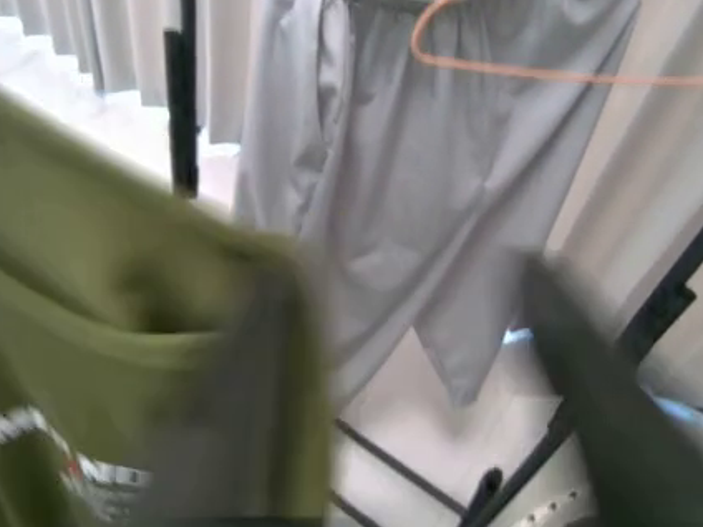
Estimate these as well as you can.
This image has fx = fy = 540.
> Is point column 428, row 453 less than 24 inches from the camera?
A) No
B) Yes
A
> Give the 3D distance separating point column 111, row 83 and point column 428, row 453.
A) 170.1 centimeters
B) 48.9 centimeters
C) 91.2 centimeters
A
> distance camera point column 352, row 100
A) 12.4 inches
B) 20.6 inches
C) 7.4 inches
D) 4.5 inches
B
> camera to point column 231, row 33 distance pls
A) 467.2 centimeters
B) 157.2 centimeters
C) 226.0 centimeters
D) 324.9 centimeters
B
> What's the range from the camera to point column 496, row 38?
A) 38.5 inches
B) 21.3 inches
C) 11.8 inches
B
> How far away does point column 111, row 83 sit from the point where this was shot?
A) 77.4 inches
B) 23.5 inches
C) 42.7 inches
A
